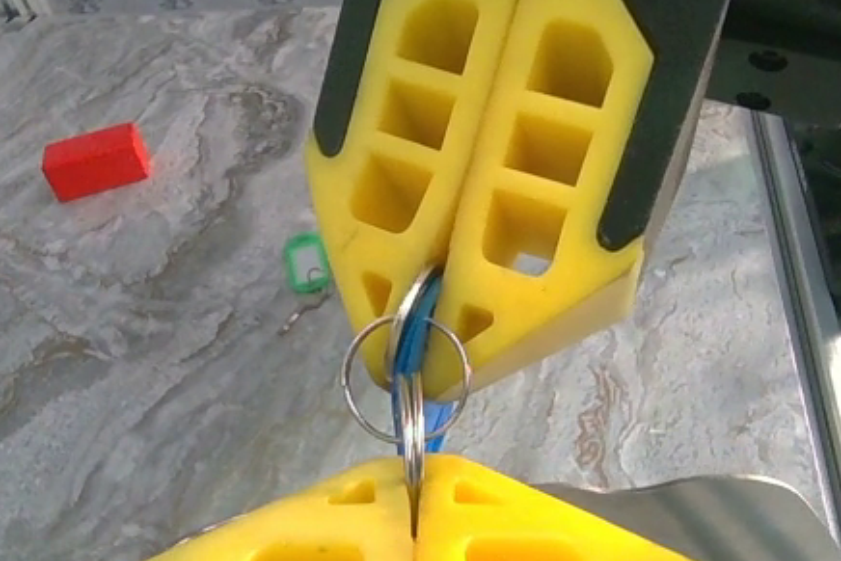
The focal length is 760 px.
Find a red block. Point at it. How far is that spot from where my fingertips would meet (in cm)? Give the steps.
Where the fingertips would meet: at (409, 501), depth: about 9.3 cm
Red block: at (97, 159), depth: about 48.6 cm
Forward = object depth - fingertip depth = 48.6 - 9.3 = 39.3 cm
Right of the fingertips: about -19.6 cm
Down from the fingertips: about -7.2 cm
Distance = sqrt(forward^2 + right^2 + down^2) = sqrt(39.3^2 + (-19.6)^2 + (-7.2)^2) = 44.5 cm
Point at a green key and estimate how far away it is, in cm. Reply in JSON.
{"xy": [305, 263], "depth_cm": 41.4}
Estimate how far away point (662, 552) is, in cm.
6.7
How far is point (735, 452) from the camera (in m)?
0.30
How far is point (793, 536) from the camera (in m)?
0.26
